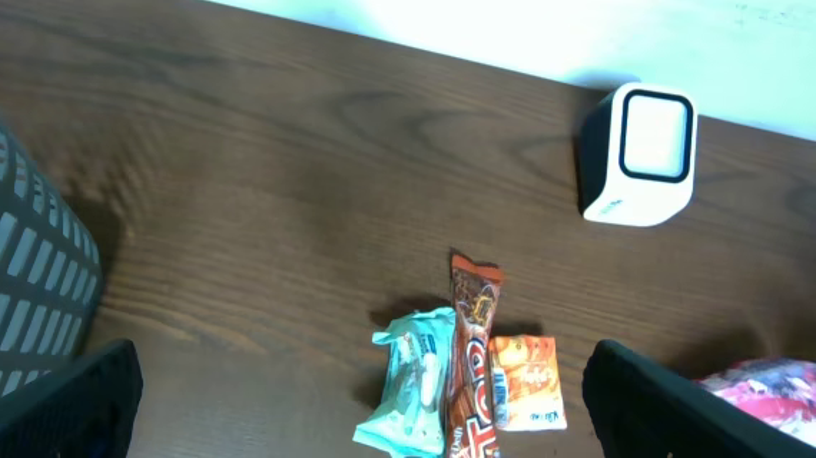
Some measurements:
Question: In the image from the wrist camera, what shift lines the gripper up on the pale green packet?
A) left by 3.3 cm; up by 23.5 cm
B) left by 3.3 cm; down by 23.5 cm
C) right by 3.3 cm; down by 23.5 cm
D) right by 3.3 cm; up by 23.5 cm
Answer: C)

